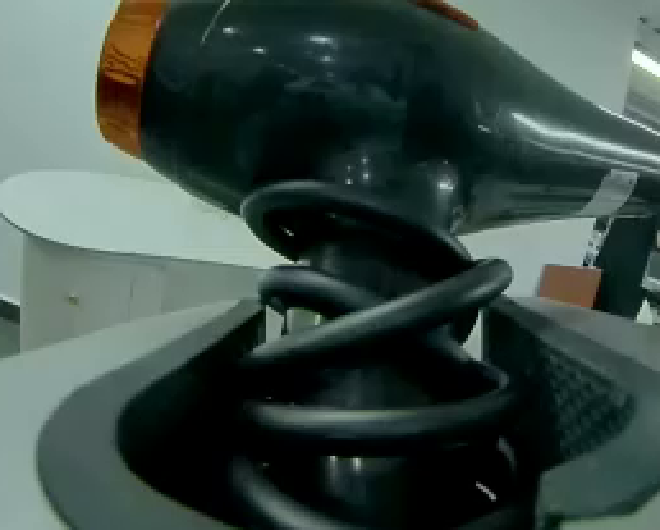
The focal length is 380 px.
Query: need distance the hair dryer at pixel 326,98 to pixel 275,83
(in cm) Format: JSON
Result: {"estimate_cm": 1.4}
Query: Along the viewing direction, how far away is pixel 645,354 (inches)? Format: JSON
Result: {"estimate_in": 2.8}
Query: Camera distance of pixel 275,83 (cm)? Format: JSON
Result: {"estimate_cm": 9.3}
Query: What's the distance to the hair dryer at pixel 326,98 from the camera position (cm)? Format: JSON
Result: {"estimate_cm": 9.4}
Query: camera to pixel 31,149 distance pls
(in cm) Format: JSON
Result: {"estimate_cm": 116.9}
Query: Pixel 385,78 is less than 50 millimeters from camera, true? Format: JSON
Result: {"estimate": false}
